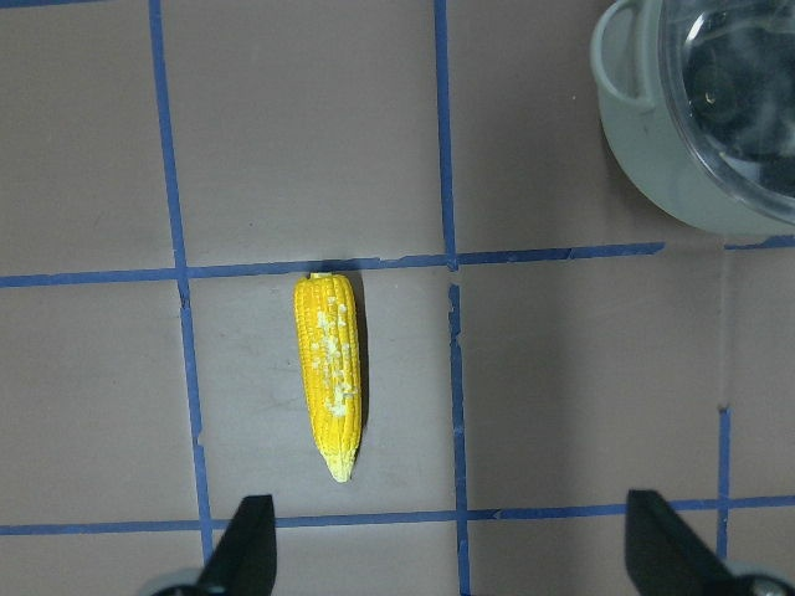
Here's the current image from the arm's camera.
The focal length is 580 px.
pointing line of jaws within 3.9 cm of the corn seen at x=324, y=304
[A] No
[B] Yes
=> [A] No
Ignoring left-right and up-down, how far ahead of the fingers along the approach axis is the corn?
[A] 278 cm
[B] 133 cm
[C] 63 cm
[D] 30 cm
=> [D] 30 cm
